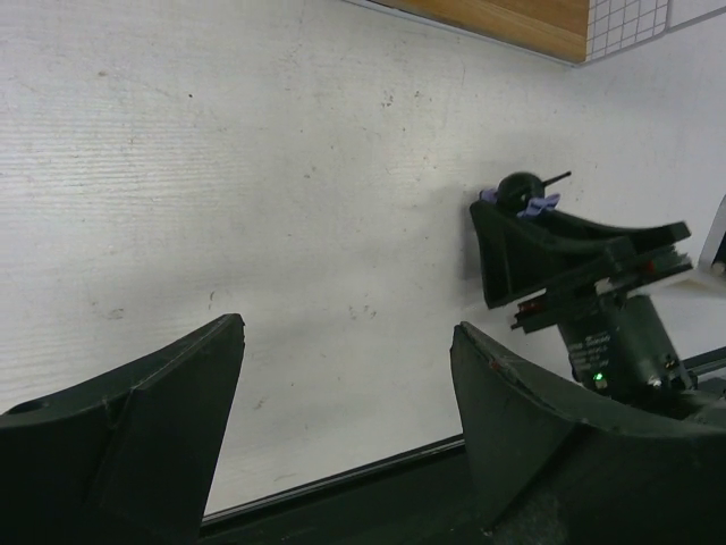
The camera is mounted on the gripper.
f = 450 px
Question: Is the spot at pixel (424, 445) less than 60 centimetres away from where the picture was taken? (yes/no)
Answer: Yes

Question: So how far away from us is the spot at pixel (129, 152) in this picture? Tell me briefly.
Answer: 24.4 centimetres.

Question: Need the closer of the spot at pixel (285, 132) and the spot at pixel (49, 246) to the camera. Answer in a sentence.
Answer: Pretty sure it's the spot at pixel (49, 246).

